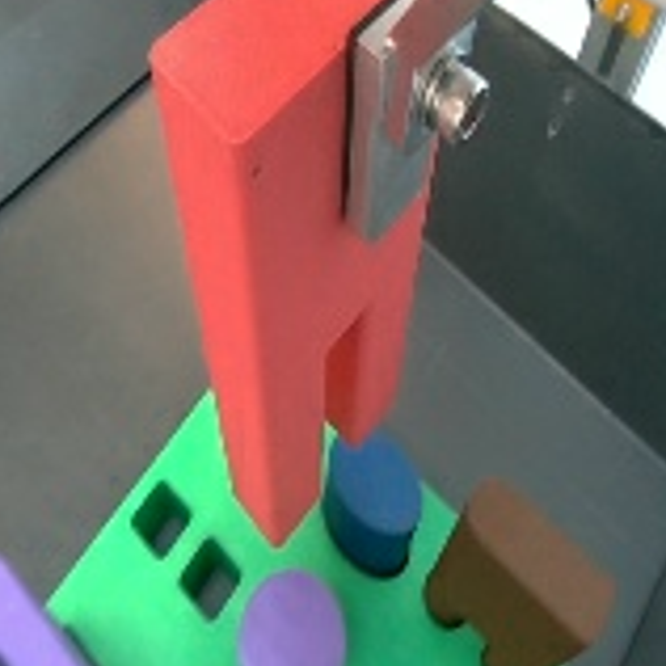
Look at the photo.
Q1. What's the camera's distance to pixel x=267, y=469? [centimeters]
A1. I'd say 19.4 cm.

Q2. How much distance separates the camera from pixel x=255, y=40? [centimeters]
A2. Close to 11.4 cm.

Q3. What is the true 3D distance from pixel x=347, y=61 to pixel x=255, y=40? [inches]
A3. Looks like 0.7 in.

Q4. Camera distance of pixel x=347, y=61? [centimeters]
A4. About 11.7 cm from the camera.

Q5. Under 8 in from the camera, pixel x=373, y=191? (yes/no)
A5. Yes.

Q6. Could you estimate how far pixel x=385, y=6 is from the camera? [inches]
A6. The camera is 4.6 in from pixel x=385, y=6.

